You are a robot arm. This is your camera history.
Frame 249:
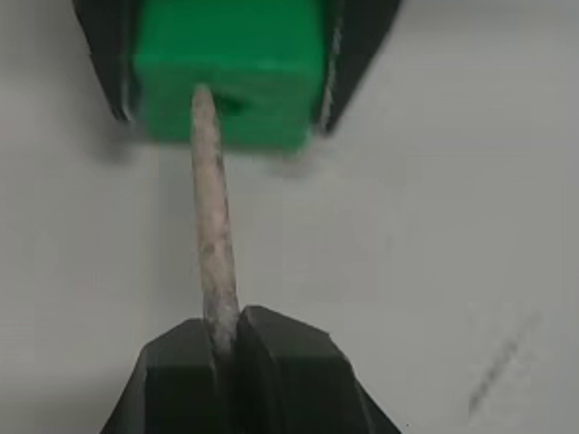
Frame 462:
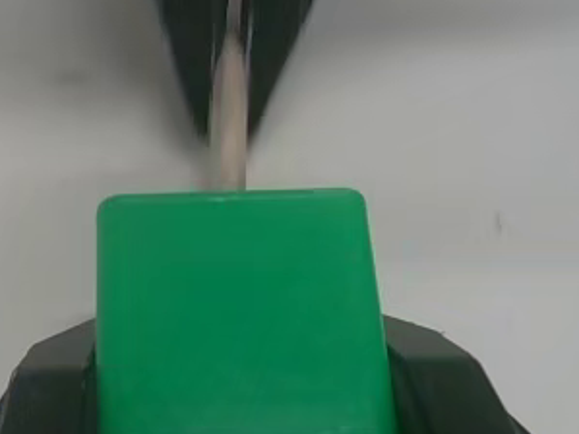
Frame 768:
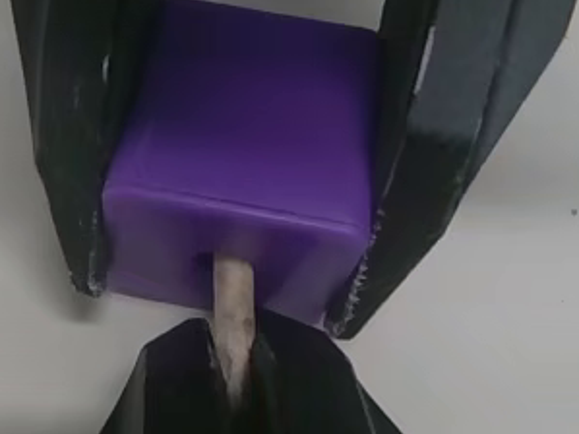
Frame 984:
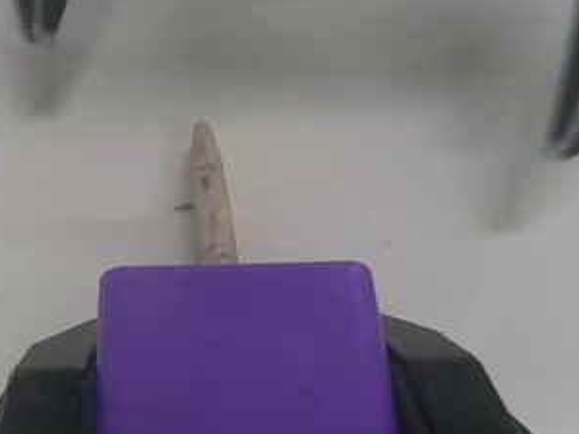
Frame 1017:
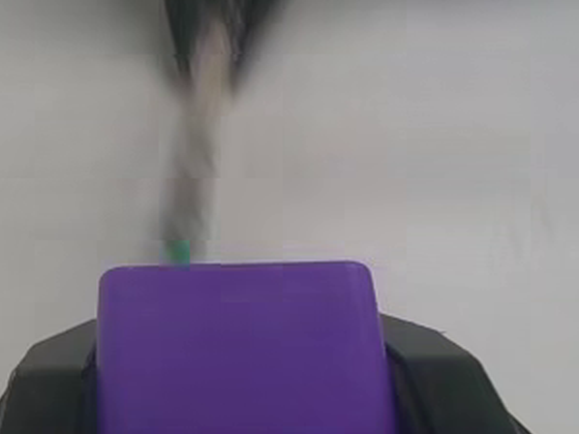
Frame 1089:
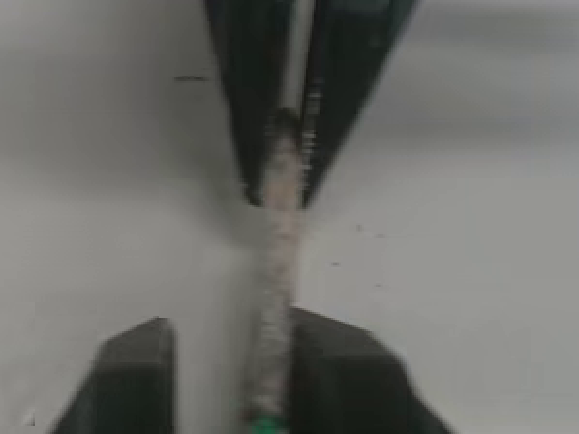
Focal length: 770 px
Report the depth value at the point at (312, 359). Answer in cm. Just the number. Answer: 8.1
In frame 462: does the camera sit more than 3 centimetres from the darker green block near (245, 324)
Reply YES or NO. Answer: YES
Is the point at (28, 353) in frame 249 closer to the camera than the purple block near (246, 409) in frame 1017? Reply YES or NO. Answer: NO
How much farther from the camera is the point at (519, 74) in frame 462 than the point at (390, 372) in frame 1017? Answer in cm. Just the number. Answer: 5.3
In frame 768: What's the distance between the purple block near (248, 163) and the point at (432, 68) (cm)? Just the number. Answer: 2.1
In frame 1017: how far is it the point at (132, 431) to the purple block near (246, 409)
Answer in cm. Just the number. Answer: 1.1
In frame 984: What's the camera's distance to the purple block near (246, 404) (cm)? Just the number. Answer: 7.0
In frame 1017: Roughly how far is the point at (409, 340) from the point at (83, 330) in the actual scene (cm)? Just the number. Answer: 3.5
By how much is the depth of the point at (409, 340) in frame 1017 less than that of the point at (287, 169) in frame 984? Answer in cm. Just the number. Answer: 3.6
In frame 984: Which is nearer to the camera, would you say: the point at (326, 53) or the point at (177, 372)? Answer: point at (177, 372)
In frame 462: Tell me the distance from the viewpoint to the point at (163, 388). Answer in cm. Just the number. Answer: 6.9
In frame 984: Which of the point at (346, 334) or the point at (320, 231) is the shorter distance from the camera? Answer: point at (346, 334)
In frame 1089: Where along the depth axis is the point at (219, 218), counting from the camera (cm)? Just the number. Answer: 11.7
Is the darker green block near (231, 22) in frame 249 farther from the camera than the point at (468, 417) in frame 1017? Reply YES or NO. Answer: YES
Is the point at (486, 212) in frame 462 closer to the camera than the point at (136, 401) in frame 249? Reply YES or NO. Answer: NO
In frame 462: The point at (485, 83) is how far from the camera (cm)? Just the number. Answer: 12.5
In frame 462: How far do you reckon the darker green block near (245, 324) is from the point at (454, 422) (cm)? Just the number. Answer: 2.1
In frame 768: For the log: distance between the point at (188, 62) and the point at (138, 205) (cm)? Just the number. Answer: 1.9
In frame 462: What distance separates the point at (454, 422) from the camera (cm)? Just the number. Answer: 7.0
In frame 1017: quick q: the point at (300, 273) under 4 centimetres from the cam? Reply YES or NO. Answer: NO
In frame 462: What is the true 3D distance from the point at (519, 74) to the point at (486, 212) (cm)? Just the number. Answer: 2.8
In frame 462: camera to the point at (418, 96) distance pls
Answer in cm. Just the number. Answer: 12.2
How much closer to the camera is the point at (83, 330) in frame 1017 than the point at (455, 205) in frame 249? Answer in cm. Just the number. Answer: 5.6
